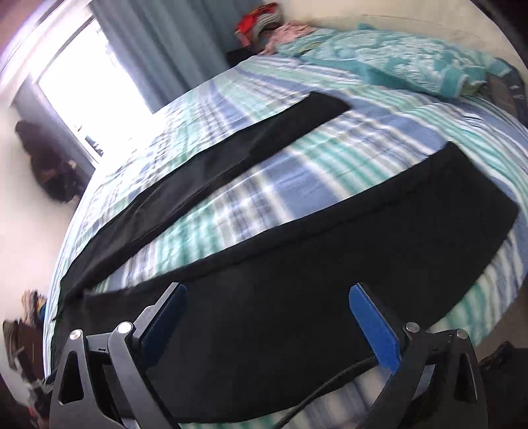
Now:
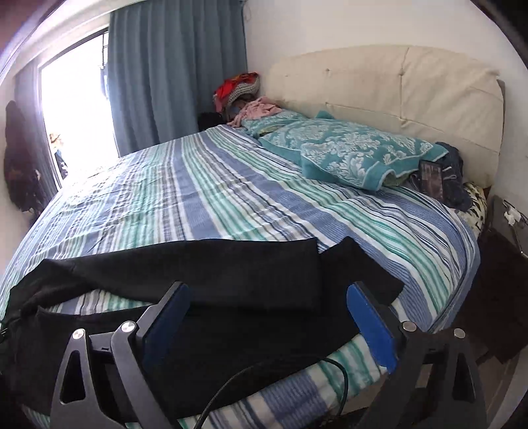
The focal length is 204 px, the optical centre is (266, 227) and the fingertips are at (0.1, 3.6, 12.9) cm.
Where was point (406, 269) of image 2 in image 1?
[512, 190]
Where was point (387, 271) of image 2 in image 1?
[500, 189]
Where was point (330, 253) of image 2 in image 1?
[434, 162]
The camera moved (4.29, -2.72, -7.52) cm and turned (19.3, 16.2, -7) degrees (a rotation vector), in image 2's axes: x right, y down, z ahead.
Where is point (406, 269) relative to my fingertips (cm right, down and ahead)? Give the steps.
Match in image 1: (512, 190)
Lens distortion: too large to triangulate
Depth ≈ 25.3 cm
Right of the camera ≈ 21.3 cm
Down from the camera ≈ 6.4 cm
Offset = (right, down, depth) - fingertips = (21.3, 6.4, 25.3) - (0.1, 3.6, 12.9) = (21.2, 2.8, 12.4) cm
Between the fingers? no
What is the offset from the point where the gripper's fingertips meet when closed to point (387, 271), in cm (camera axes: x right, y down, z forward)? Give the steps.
Match in image 1: (500, 189)
Lens distortion: too large to triangulate
Depth ≈ 24.3 cm
Right of the camera ≈ 16.8 cm
Down from the camera ≈ 6.1 cm
Offset = (right, down, depth) - fingertips = (16.8, 6.1, 24.3) - (0.1, 3.6, 12.9) = (16.7, 2.5, 11.4) cm
Between the fingers? no
